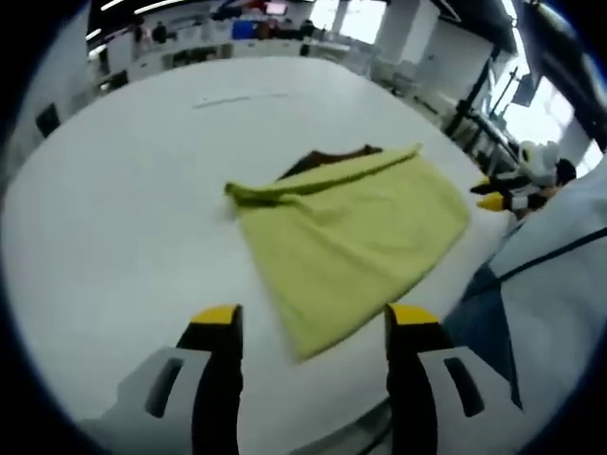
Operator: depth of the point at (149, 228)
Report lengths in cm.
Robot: 17.5 cm
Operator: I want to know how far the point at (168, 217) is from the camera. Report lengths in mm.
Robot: 190 mm
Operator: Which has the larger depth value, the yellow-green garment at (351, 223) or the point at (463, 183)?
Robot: the point at (463, 183)
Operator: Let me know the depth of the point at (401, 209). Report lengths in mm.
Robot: 261 mm
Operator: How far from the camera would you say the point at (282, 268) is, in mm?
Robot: 184 mm
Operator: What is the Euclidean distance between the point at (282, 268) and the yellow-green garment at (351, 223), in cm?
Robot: 9.6 cm
